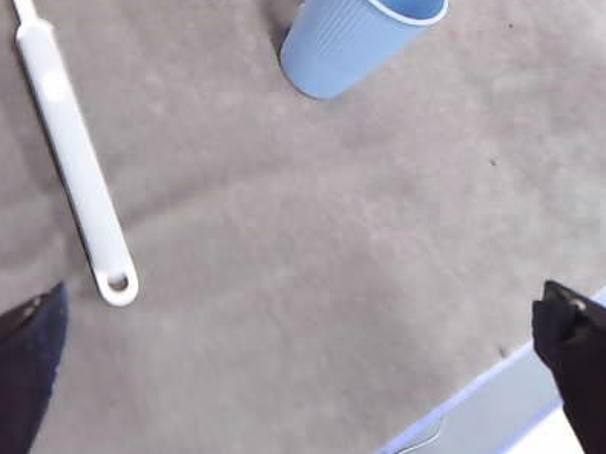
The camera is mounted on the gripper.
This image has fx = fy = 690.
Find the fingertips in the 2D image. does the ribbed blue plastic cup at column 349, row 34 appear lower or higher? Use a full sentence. In the 2D image, the ribbed blue plastic cup at column 349, row 34 appears higher than the fingertips.
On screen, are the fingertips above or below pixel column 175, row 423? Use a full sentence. In the image, the fingertips are above pixel column 175, row 423.
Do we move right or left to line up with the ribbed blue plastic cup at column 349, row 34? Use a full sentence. Aligning the TCP with the ribbed blue plastic cup at column 349, row 34 requires a shift to the right.
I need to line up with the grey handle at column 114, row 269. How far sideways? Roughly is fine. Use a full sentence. Taken left-right from the claw, the grey handle at column 114, row 269 is located 10 centimetres left.
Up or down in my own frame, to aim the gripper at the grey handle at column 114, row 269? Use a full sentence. For pointing at the grey handle at column 114, row 269, the required vertical shift in gripper coordinates is down.
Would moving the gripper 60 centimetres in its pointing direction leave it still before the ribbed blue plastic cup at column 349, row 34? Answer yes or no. No
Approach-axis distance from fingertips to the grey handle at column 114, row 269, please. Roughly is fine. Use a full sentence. Along the gripper's pointing direction, the grey handle at column 114, row 269 lies ahead of the fingertips by 20 centimetres.
